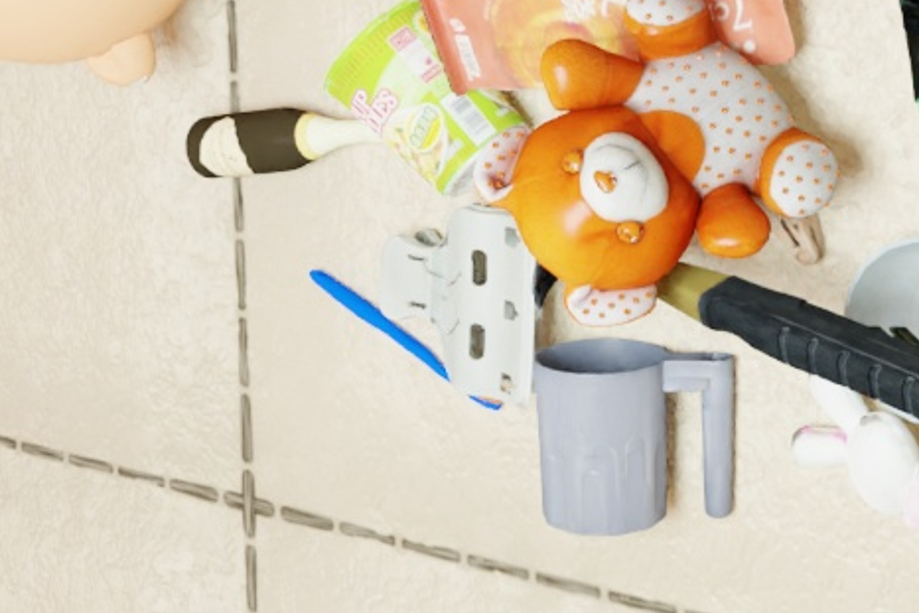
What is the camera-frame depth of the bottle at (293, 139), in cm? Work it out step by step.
Edges: (186, 156), (377, 135)
Physical size across the view ~ 13.3 cm
Size in pixels = sqrt((377 - 186)**2 + (156 - 135)**2) = 192 px
Focal length ~ 1810 px
Depth = focal length * physical size / size in pixels = 1810 * 13.3 / 192 = 125.4 cm
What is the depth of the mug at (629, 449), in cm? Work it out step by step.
Edges: (538, 436), (734, 436)
Physical size across the view ~ 12.1 cm
Size in pixels = 734 - 538 = 196 px
Depth = focal length * physical size / size in pixels = 1810 * 12.1 / 196 = 111.7 cm
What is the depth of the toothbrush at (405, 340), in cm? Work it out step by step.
Edges: (311, 271), (500, 408)
Physical size across the view ~ 16.1 cm
Size in pixels = sqrt((500 - 311)**2 + (408 - 271)**2) = 233 px
Depth = focal length * physical size / size in pixels = 1810 * 16.1 / 233 = 125.1 cm
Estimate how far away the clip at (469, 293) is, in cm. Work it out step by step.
Edges: (466, 204), (466, 396)
Physical size across the view ~ 12.6 cm
Size in pixels = 396 - 204 = 192 px
Depth = focal length * physical size / size in pixels = 1810 * 12.6 / 192 = 118.8 cm
